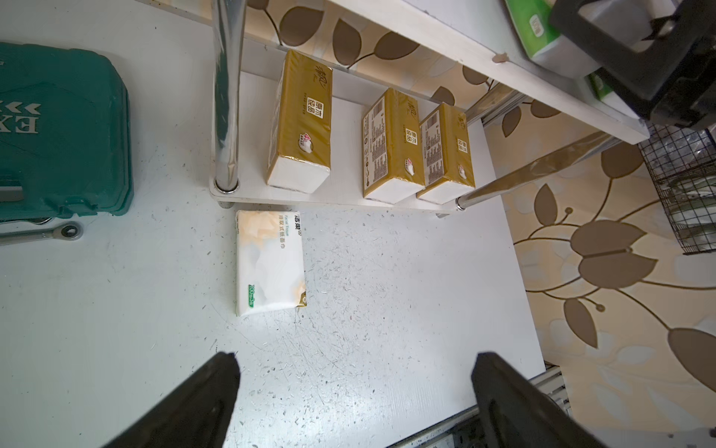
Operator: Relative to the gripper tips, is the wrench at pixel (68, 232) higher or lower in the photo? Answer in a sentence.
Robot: In the photo, the wrench at pixel (68, 232) appears higher than the gripper tips.
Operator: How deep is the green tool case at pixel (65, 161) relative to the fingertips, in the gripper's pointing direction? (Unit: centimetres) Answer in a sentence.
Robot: Along the gripper's pointing direction, the green tool case at pixel (65, 161) lies ahead of the fingertips by 21 cm.
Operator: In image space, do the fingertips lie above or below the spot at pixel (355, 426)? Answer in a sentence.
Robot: The fingertips appear above the spot at pixel (355, 426) in the picture.
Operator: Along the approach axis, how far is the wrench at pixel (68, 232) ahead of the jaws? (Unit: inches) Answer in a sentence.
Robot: The wrench at pixel (68, 232) lies ahead of the gripper tips, along the gripper axis, by 8 in.
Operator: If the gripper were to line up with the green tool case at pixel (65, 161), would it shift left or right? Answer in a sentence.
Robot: For alignment with the green tool case at pixel (65, 161), the direction of travel is left.
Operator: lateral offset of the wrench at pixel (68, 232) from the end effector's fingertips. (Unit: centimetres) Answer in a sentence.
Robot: Lining my fingers up with the wrench at pixel (68, 232) takes a sideways move of 34 cm to the left.
